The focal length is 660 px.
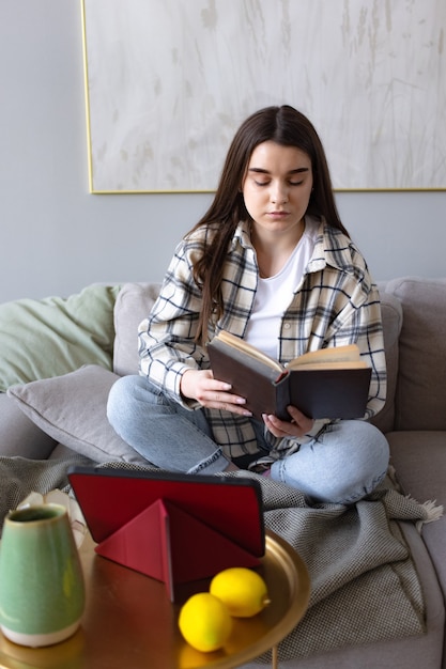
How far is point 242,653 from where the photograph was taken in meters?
0.70

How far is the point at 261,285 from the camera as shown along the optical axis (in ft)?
5.11

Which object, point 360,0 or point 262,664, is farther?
point 360,0

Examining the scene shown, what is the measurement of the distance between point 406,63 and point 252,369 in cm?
142

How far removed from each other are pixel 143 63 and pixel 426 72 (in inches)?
34.7

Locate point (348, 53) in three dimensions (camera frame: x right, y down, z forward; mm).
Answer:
(388, -870, 2047)

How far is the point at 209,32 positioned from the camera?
6.62 ft

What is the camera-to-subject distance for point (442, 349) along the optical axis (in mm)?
1814

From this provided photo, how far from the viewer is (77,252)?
2184mm

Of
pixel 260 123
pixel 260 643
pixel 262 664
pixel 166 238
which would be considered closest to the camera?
pixel 260 643

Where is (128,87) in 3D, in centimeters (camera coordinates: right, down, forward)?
(-29, -77, 204)

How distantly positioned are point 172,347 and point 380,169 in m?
1.03

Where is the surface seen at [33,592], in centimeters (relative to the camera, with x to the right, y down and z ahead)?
(-20, 27, 69)

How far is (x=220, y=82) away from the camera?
2049 mm

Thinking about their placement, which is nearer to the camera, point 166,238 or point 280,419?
point 280,419

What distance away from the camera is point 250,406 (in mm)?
1235

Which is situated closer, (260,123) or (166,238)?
(260,123)

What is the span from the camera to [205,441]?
1513 mm

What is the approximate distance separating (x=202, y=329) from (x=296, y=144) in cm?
46

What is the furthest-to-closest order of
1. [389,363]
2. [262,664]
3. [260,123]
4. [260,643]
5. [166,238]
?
[166,238] → [389,363] → [260,123] → [262,664] → [260,643]

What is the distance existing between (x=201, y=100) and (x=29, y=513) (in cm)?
163

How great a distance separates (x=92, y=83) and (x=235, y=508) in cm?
164

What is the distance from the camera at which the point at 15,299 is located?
7.25ft
